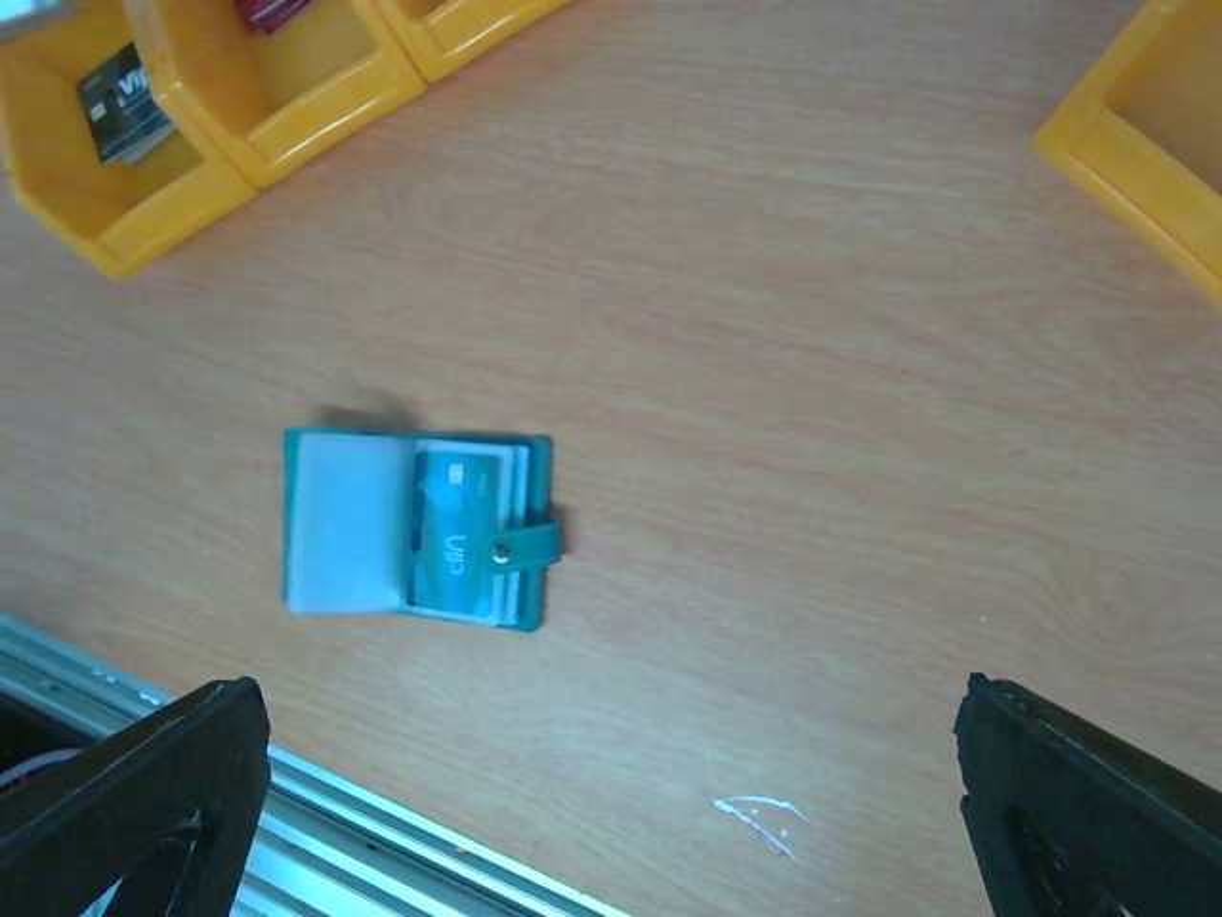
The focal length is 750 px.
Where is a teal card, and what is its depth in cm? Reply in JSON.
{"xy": [455, 545], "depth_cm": 40.5}
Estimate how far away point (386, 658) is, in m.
0.432
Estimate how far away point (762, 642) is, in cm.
37.0
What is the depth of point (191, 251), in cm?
48.4
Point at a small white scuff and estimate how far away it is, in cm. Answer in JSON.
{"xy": [764, 818], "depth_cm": 36.7}
